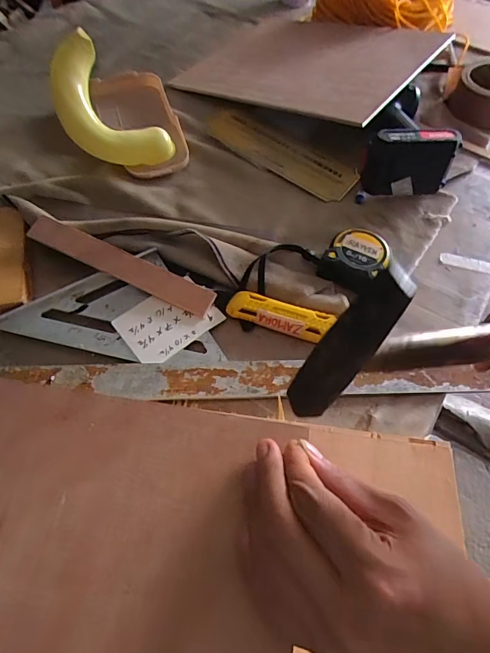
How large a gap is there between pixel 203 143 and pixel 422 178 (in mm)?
297

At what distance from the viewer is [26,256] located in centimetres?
45.7

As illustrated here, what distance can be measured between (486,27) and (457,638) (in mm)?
987

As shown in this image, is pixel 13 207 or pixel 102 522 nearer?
pixel 102 522

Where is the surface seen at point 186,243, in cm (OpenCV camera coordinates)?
(-6.5, -9.2, 46.7)

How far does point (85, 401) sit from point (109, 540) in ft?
0.271

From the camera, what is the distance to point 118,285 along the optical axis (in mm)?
447

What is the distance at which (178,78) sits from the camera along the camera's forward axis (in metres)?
0.689

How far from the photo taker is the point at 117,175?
0.548m

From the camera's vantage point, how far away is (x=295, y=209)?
53.0cm

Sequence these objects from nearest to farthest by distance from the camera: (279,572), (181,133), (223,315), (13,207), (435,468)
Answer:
1. (279,572)
2. (435,468)
3. (223,315)
4. (13,207)
5. (181,133)

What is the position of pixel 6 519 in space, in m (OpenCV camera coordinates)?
(-0.126, 0.102, 0.221)

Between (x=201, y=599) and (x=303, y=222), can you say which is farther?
(x=303, y=222)

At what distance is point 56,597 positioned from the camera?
0.203 m

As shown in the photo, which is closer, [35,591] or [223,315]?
[35,591]

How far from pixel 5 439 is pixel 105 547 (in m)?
0.086

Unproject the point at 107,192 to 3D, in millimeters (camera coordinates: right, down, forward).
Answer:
(-173, -168, 525)

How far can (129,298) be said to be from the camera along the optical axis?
44.0cm

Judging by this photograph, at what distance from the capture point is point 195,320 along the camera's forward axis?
43.0 centimetres

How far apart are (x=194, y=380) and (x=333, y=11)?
0.717 metres

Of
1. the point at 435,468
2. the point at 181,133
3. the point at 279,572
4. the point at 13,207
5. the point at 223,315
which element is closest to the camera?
the point at 279,572

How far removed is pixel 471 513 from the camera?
105.6cm

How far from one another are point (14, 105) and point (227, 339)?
55.3cm
